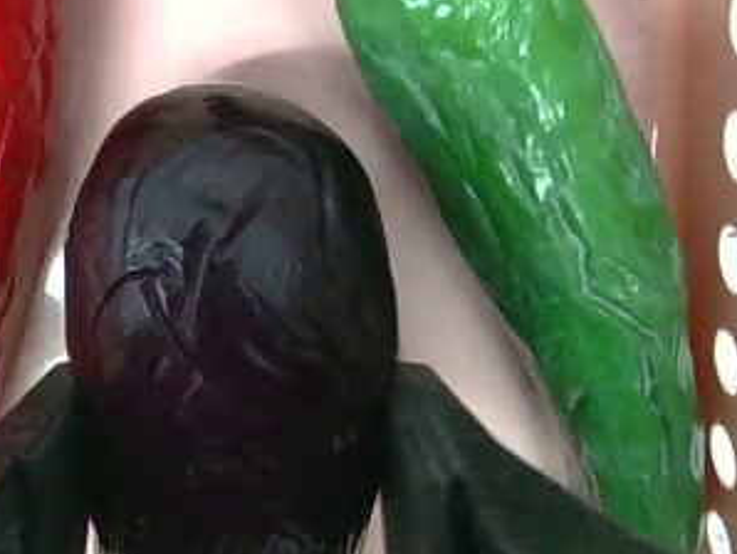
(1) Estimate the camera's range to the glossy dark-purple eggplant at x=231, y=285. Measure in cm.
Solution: 10.8 centimetres
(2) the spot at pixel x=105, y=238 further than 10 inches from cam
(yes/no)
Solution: no
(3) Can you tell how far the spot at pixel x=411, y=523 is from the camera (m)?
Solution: 0.110 metres
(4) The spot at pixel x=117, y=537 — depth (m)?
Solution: 0.123 metres
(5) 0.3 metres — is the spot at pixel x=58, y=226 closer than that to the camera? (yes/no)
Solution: yes
